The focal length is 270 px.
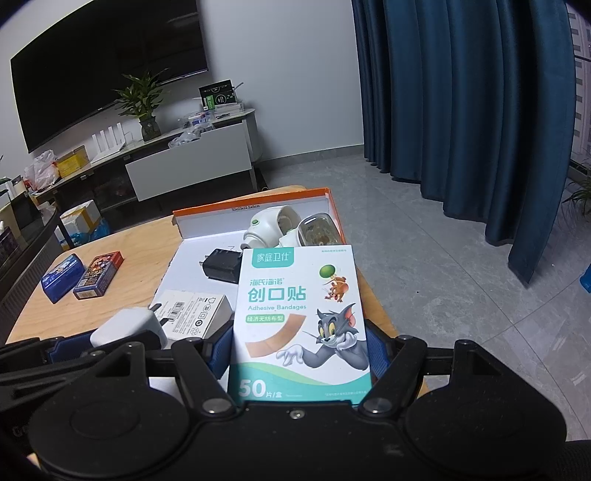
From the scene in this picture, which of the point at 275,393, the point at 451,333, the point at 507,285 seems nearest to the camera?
the point at 275,393

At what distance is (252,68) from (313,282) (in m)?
1.67

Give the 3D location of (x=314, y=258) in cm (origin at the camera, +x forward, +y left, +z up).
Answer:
(15.5, -0.9, 0.2)

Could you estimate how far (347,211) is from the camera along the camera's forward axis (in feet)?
3.96

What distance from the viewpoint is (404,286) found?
804 millimetres

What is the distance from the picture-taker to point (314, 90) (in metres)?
1.47

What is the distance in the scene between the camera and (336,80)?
1.44 metres

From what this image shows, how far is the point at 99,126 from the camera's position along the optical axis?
1.25 metres

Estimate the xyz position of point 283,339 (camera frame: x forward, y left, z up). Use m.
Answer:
(0.125, 0.006, -0.036)

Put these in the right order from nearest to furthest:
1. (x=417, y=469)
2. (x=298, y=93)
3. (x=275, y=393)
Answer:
(x=417, y=469) < (x=275, y=393) < (x=298, y=93)

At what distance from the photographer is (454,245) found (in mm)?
920

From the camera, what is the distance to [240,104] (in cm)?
132.2

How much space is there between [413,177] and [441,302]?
0.86 meters

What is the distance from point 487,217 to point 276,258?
1151 millimetres

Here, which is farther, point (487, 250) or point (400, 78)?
point (400, 78)

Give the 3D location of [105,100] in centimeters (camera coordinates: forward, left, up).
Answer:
(114.6, 115.7, 96.3)

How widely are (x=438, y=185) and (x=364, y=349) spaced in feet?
4.14

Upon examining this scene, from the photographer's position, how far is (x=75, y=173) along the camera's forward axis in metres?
1.18

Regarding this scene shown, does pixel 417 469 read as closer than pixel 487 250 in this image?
Yes

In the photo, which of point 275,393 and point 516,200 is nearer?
point 275,393

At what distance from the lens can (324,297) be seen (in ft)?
0.45

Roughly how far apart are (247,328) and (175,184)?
1288mm

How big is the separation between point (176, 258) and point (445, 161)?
1.17 metres
